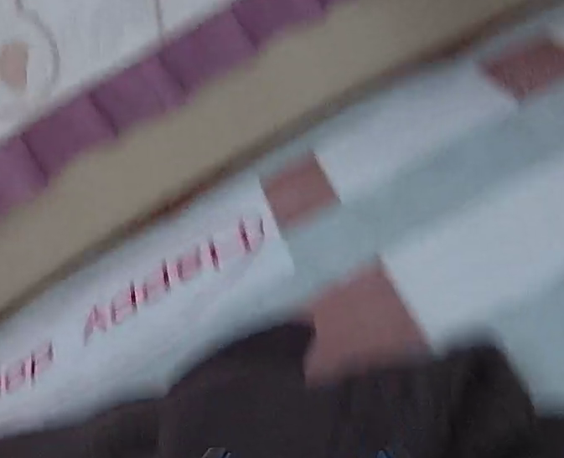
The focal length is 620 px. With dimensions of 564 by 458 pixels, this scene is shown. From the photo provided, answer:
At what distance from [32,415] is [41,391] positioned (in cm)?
1.9

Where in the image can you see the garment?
(329,412)

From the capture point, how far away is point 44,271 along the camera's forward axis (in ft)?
1.593

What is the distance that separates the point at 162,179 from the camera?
0.473 meters

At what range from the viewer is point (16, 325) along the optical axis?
48.1 cm

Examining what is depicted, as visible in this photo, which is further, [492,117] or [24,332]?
[24,332]

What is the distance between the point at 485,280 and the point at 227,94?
0.237 metres

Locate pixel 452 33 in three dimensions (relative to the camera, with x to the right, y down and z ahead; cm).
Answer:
(13.3, -15.8, 46.6)

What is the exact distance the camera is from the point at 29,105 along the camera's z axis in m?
0.406

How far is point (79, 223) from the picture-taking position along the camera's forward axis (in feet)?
1.549

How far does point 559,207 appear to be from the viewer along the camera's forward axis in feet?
1.039

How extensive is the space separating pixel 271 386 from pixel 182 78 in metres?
0.242

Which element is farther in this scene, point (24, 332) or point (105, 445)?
point (24, 332)

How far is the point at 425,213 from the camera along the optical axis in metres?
0.359

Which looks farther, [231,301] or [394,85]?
[394,85]

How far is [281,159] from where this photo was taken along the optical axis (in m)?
0.463

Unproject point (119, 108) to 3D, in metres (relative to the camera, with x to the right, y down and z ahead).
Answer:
(-0.114, -0.087, 0.426)

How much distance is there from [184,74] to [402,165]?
0.162 meters
